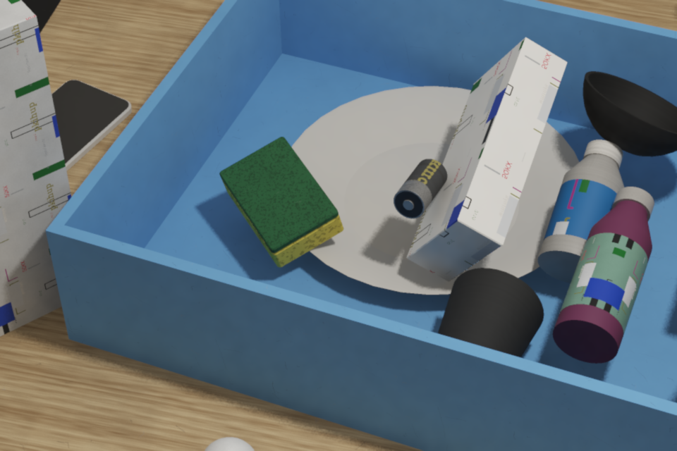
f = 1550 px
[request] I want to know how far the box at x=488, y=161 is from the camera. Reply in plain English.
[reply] 1.17 m or so.
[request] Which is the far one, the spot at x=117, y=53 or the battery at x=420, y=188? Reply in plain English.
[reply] The spot at x=117, y=53, by depth.
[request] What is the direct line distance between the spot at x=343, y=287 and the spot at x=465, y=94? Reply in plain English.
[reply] About 0.24 m.
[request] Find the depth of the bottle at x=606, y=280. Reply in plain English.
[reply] The camera is 1.12 m from the bottle at x=606, y=280.
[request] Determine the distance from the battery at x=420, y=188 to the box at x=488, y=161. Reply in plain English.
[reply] Best guess: 0.06 m.
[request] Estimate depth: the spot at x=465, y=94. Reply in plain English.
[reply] About 1.39 m from the camera.
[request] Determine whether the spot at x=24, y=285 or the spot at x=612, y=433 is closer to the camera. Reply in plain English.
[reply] The spot at x=612, y=433 is closest.
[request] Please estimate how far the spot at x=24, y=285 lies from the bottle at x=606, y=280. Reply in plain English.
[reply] roughly 0.45 m
